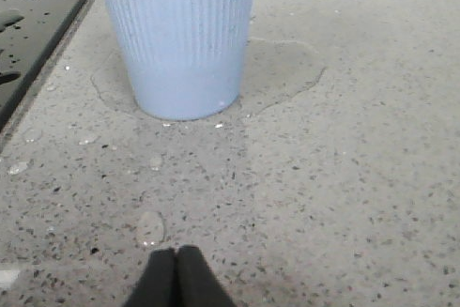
1. how much to move the arm left or right and up or down so it lines up with the ribbed pale-blue cup near column 176, row 26
The lateral and vertical move bringing the gripper in line with the ribbed pale-blue cup near column 176, row 26 is 0.0 inches to the left and 2.1 inches up.
2. How far to go forward till I'm level with the ribbed pale-blue cup near column 176, row 26?
The along-axis distance from the fingertips to the ribbed pale-blue cup near column 176, row 26 works out to 3.9 inches.
